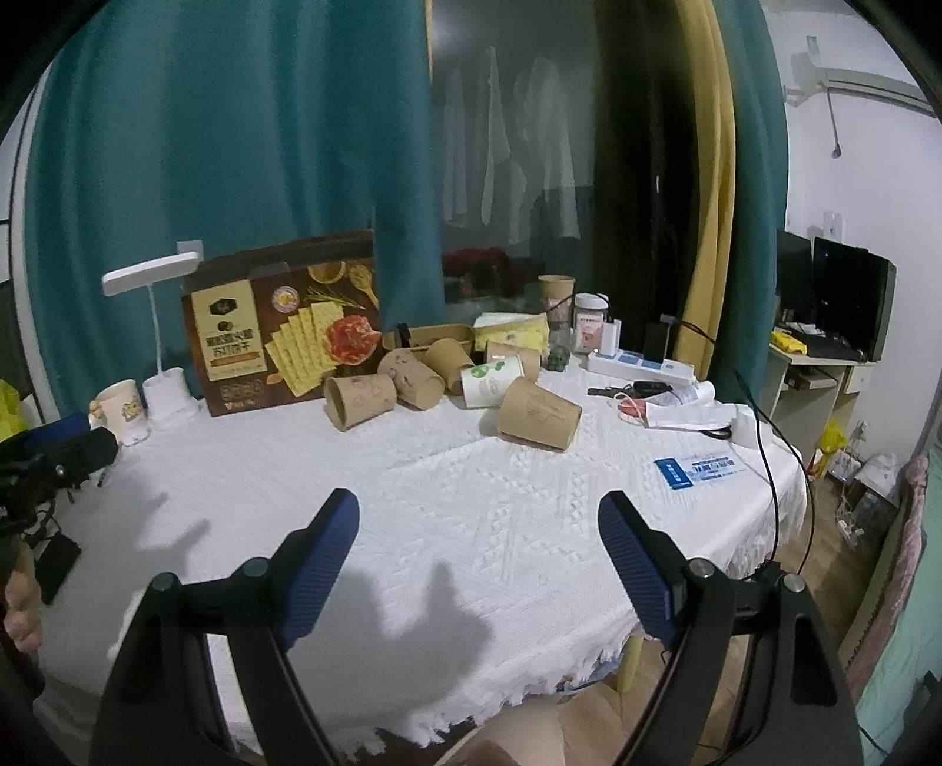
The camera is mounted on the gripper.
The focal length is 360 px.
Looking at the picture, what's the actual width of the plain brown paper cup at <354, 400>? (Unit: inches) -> 2.5 in
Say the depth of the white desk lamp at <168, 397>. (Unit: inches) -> 19.1 in
